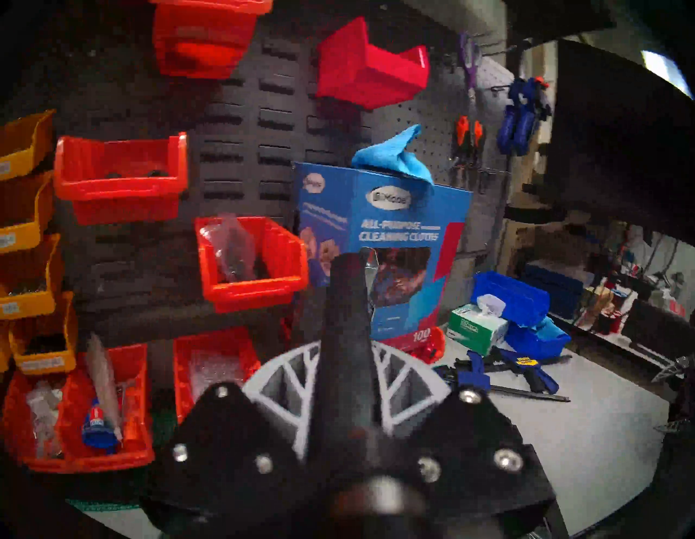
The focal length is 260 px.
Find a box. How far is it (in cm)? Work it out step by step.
Pixel: (471, 328)
Edges: (466, 346), (483, 314)
Apparent size = sqrt((483 - 466)^2 + (346 - 314)^2) = 36 px
True size: about 9.4 cm
Distance from the camera = focal length * true size / apparent size = 260 * 9.4 / 36 = 67.9 cm
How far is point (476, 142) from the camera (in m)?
0.559
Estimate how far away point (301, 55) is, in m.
0.343
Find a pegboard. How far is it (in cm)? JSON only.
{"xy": [259, 120], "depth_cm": 34.8}
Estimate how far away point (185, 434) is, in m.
0.062
